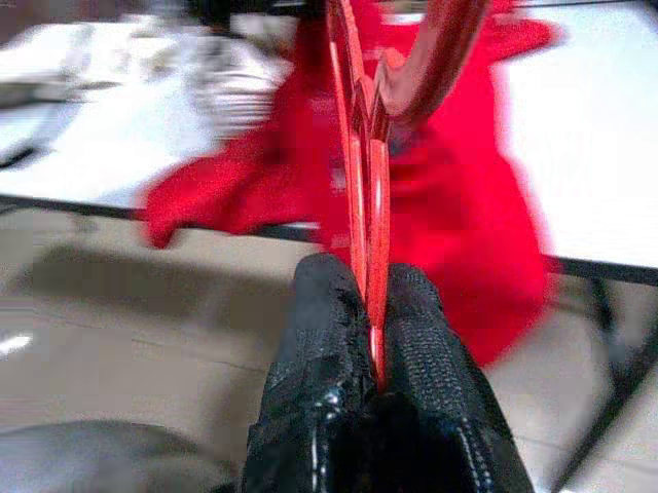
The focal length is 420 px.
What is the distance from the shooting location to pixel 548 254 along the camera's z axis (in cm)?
27.8

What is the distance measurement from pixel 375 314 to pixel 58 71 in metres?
0.75

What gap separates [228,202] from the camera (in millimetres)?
366

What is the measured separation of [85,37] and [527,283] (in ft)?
2.40

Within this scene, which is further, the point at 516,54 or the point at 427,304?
the point at 516,54

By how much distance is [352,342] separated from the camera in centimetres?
6.1

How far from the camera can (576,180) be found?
33.9cm

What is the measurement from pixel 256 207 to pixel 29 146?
0.34 metres

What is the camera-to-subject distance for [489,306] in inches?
10.43

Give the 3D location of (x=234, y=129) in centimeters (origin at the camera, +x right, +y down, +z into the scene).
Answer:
(-9.4, -11.8, 44.0)

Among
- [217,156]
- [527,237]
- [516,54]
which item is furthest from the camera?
[516,54]

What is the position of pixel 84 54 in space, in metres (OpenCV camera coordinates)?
(-0.371, -0.290, 0.648)

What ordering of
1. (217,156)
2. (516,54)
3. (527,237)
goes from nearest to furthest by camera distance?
(527,237), (217,156), (516,54)

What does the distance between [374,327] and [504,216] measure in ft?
0.77

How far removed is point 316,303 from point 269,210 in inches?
11.11

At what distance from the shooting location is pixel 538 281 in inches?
10.27

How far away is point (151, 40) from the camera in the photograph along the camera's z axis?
603 millimetres

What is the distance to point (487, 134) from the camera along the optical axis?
382 millimetres

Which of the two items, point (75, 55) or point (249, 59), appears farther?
point (75, 55)

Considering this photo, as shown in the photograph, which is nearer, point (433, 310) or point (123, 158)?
point (433, 310)

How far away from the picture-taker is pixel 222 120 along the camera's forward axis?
1.440ft

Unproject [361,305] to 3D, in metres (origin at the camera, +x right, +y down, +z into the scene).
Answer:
(0.006, 0.011, 0.070)

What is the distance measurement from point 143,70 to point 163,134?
211 millimetres
